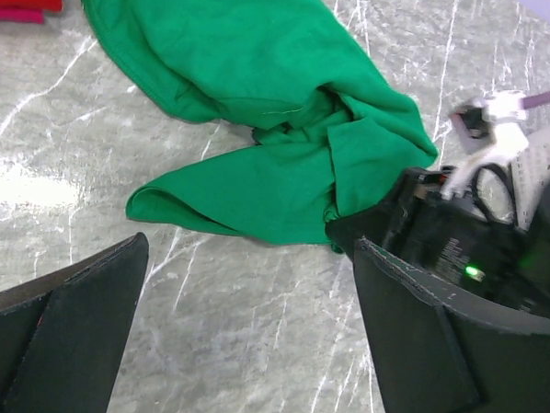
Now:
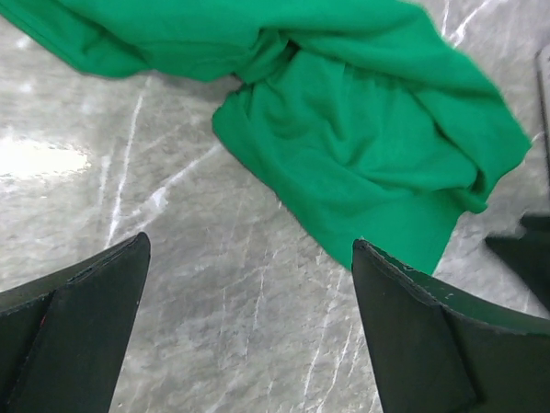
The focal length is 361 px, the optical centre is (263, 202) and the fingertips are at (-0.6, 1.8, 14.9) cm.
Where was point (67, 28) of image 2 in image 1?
[165, 82]
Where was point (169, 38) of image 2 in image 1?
[243, 94]
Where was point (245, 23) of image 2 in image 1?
[303, 83]
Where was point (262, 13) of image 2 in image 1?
[317, 75]
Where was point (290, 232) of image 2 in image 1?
[311, 266]
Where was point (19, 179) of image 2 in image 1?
[110, 193]
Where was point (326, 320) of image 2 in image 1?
[333, 349]
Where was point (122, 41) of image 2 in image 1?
[205, 95]
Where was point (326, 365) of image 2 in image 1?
[331, 392]
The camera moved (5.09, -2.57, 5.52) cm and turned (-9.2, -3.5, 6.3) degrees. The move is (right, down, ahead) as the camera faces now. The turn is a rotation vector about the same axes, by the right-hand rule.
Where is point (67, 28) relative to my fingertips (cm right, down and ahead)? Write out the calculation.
Same point in image 1: (165, 82)
Lens distortion: small
Without the rotation = (165, 82) rotated by (9.2, 3.5, -6.3) degrees = (166, 27)
Shift in x = 166 - 67 = 99 px
Pixels from centre = 166 - 263 = -97 px
Depth = (focal length * move right - pixels from centre * move ahead) / shift = (361 * 5.09 - (-97) * 5.52) / 99 = (1837.49 - (-535.44)) / 99 = 2372.93 / 99 = 24.0 cm
Right of the camera: about -13.2 cm
Down from the camera: about -11.7 cm
From the fingertips = (right, down, depth) - fingertips = (-13.2, -11.7, 24.0) - (-0.6, 1.8, 14.9) = (-12.6, -13.5, 9.1) cm
Between the fingers? no
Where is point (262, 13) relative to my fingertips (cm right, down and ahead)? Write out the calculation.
Same point in image 1: (317, 75)
Lens distortion: small
Without the rotation = (317, 75) rotated by (9.2, 3.5, -6.3) degrees = (326, -3)
Shift in x = 326 - 262 = 64 px
Pixels from centre = 326 - 263 = 63 px
Depth = (focal length * move right - pixels from centre * move ahead) / shift = (361 * 5.09 - 63 * 5.52) / 64 = (1837.49 - 347.76) / 64 = 1489.73 / 64 = 23.3 cm
Right of the camera = (x - centre x) * depth / focal length = (262 - 263) * 23.3 / 361 = -0.1 cm
Down from the camera = (y - centre y) * depth / focal length = (13 - 202) * 23.3 / 361 = -12.2 cm
From the fingertips = (right, down, depth) - fingertips = (-0.1, -12.2, 23.3) - (-0.6, 1.8, 14.9) = (0.5, -14.0, 8.4) cm
Between the fingers? no
